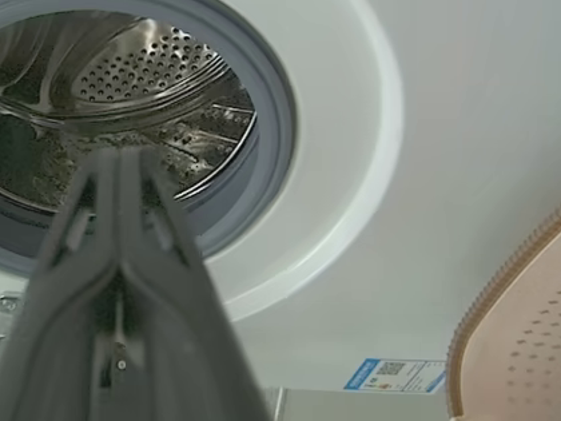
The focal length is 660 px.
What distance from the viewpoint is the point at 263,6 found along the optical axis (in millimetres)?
463

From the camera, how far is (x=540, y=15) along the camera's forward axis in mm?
500

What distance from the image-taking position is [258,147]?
1.952ft

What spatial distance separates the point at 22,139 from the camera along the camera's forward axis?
83.8cm

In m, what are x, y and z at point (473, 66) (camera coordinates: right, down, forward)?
(0.136, -0.106, 0.519)

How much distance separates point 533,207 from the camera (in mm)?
654

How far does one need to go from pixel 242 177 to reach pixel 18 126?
0.41 metres

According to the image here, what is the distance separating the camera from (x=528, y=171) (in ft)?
2.02

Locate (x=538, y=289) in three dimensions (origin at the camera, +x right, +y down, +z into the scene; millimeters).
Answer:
(199, 60, 605)

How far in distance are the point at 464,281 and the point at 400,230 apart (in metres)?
0.11

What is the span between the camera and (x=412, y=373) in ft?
2.74

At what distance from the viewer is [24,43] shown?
805 millimetres

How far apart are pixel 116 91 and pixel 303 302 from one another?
0.41m

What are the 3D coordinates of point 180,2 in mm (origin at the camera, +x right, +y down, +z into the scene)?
(-67, -143, 442)

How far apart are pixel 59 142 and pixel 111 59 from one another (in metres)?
0.14

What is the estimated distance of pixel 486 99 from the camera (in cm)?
54.6
